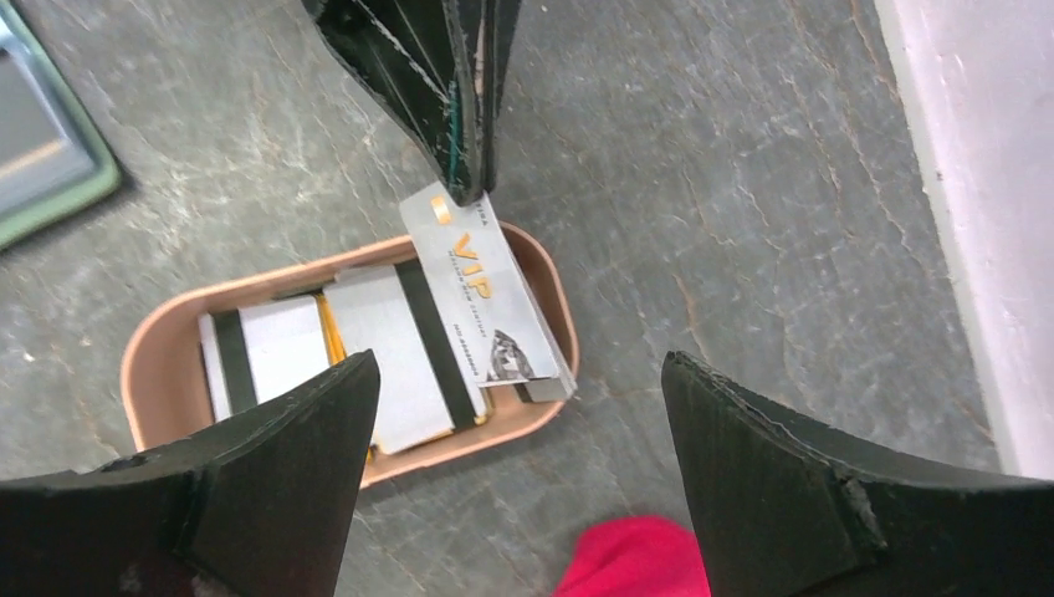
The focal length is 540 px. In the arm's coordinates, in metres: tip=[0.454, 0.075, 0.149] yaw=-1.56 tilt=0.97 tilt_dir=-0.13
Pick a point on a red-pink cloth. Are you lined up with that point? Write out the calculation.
Red-pink cloth: pixel (638, 560)
Spot straight below the gripper: (478, 350)
Offset right in the picture ≈ 0.085 m
Offset up in the picture ≈ -0.107 m
Picture right, in the arm's axes = (cos(yaw), sin(yaw)) = (cos(-1.56), sin(-1.56)) = (0.011, -1.000)
Picture up, in the arm's axes = (-sin(yaw), cos(yaw)) = (1.000, 0.011)
Move = offset right × picture right + offset up × picture up = 0.085 × (0.011, -1.000) + (-0.107) × (1.000, 0.011) = (-0.106, -0.086) m
New position = tip + move = (0.454, 0.075) + (-0.106, -0.086) = (0.348, -0.011) m
Length of the move = √((-0.106)² + (-0.086)²) = 0.136 m
Lined up (within 0.02 m)? 0.136 ≥ 0.02, so no
